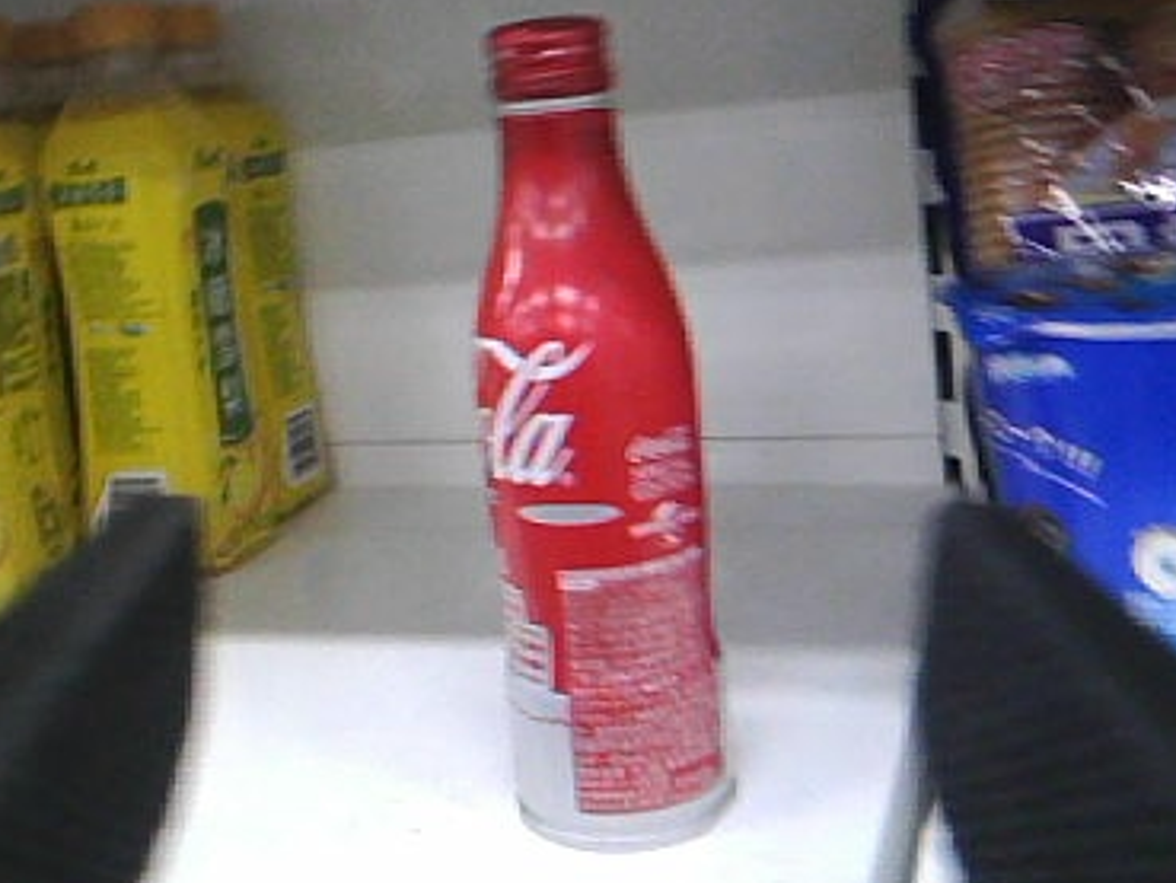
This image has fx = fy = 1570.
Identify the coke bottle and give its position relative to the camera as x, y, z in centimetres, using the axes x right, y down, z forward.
(0.0, 3.0, 34.8)

